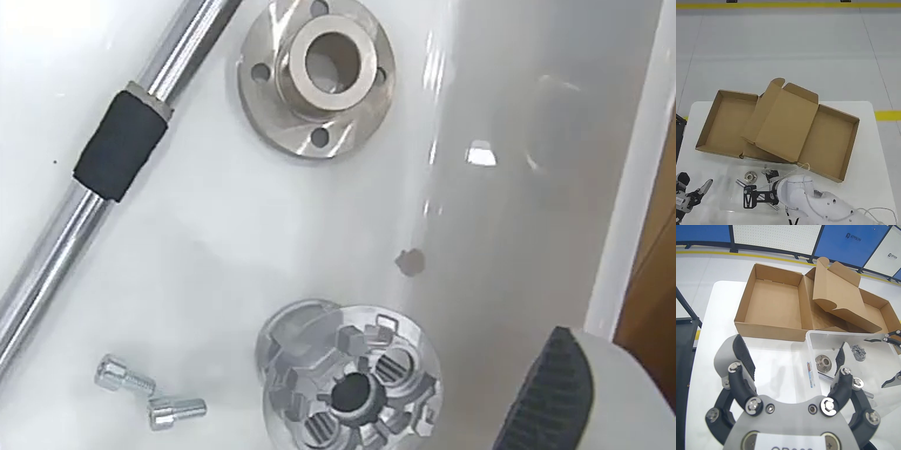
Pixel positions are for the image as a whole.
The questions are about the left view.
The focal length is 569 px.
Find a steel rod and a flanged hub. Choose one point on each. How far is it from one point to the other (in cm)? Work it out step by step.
Steel rod: pixel (194, 6), depth ≈ 19.4 cm
Flanged hub: pixel (316, 73), depth ≈ 19.5 cm
Gap across the image ≈ 4.8 cm
Depth gap = 19.5 − 19.4 = 0.1 cm
Total distance = √(gap across the image² + depth gap²) = √(4.8² + 0.1²) = 4.8 cm
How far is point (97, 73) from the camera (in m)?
0.201
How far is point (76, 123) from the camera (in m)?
0.203
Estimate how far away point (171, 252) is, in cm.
21.7
